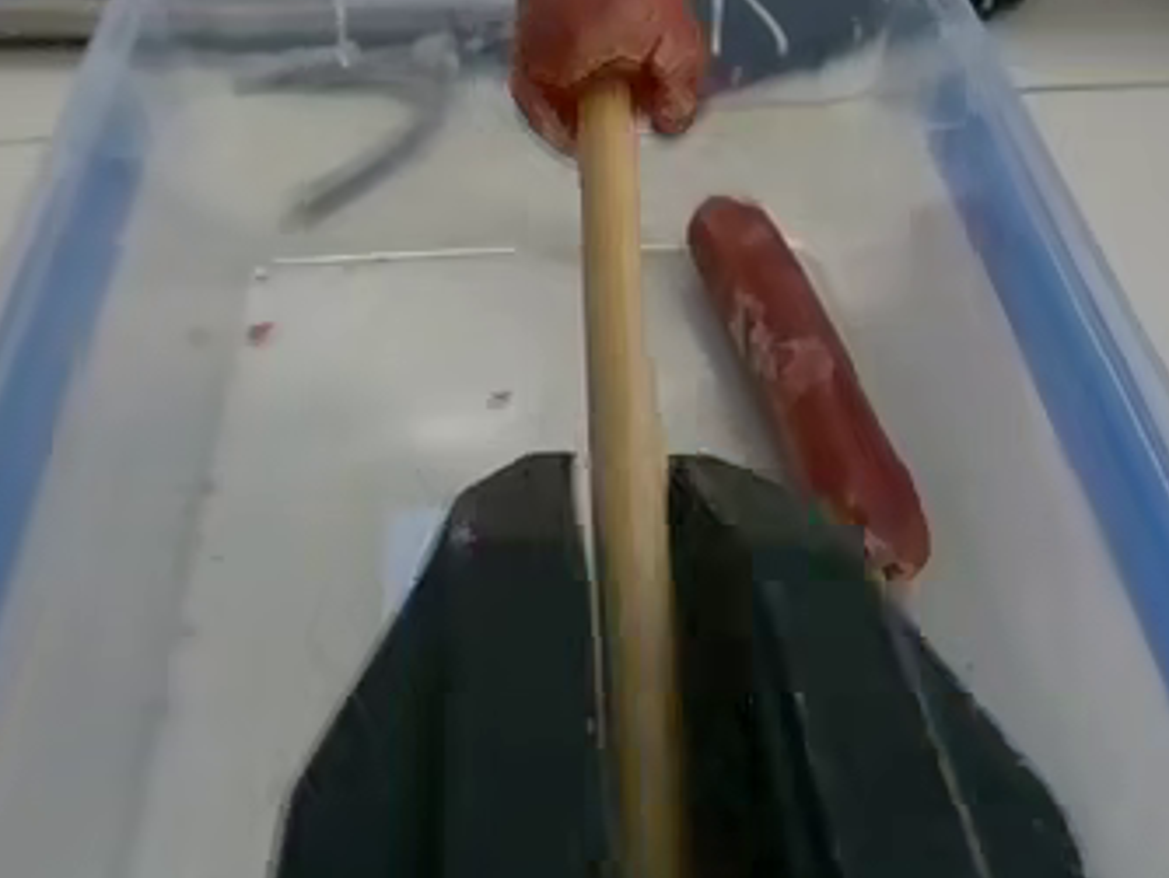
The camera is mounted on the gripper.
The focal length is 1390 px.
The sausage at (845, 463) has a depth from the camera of 0.20 meters.
